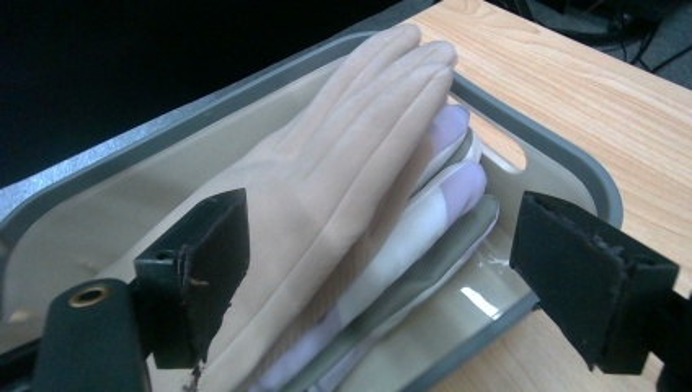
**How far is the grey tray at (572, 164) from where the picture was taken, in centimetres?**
15.8 centimetres

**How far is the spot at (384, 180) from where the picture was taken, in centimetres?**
13.0 centimetres

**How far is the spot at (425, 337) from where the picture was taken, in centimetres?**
20.4 centimetres

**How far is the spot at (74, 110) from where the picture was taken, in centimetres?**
102.7 centimetres

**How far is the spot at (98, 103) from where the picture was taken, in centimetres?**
104.5 centimetres

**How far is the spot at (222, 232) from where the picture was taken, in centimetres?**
8.0 centimetres

